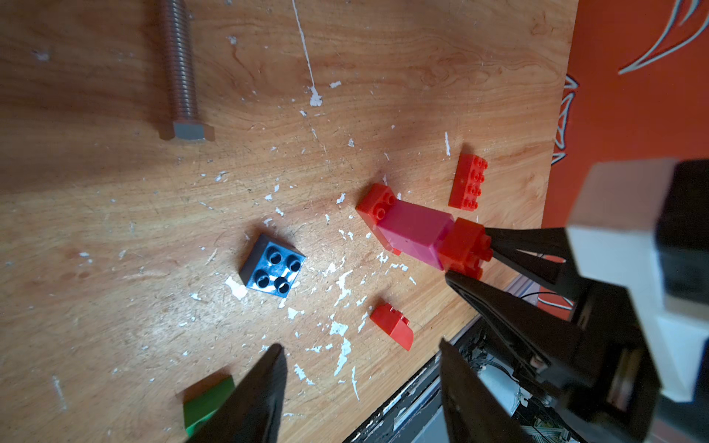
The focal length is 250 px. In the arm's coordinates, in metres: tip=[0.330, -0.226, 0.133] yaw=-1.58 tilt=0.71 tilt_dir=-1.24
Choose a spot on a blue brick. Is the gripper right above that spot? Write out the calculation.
Blue brick: pixel (269, 271)
Going straight down, the gripper lands at: (269, 266)
Error right in the image ~ 0.001 m
Error up in the image ~ -0.004 m
Image right, in the arm's axes = (cos(yaw), sin(yaw)) = (cos(-1.58), sin(-1.58)) = (-0.009, -1.000)
Image up, in the arm's axes = (-sin(yaw), cos(yaw)) = (1.000, -0.009)
Move = error right * image right + error up * image up = 0.001 * (-0.009, -1.000) + (-0.004) * (1.000, -0.009) = (-0.004, -0.001) m
Goal = tip + move = (0.330, -0.226) + (-0.004, -0.001) = (0.326, -0.227) m
Distance to move = sqrt((-0.004)**2 + (-0.001)**2) = 0.004 m
Lined up (within 0.02 m)? 0.004 < 0.02, so yes
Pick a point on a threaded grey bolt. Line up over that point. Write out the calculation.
Threaded grey bolt: pixel (190, 130)
Going straight down, the gripper lands at: (269, 266)
Error right in the image ~ -0.033 m
Error up in the image ~ 0.081 m
Image right, in the arm's axes = (cos(yaw), sin(yaw)) = (cos(-1.58), sin(-1.58)) = (-0.009, -1.000)
Image up, in the arm's axes = (-sin(yaw), cos(yaw)) = (1.000, -0.009)
Move = error right * image right + error up * image up = -0.033 * (-0.009, -1.000) + 0.081 * (1.000, -0.009) = (0.081, 0.032) m
Goal = tip + move = (0.330, -0.226) + (0.081, 0.032) = (0.411, -0.194) m
Distance to move = sqrt(0.081**2 + 0.032**2) = 0.087 m
Lined up before the move (within 0.02 m)? 0.087 >= 0.02, so no
